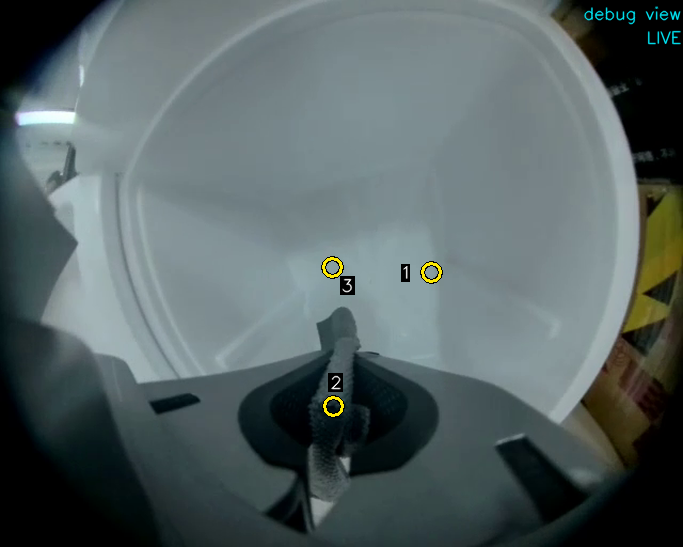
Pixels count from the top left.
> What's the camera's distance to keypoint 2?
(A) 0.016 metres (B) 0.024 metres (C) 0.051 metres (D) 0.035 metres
(C)
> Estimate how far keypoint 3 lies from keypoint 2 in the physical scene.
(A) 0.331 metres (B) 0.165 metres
(B)
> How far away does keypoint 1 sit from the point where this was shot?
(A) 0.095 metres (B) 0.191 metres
(B)
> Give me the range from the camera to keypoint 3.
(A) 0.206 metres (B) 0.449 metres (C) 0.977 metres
(A)
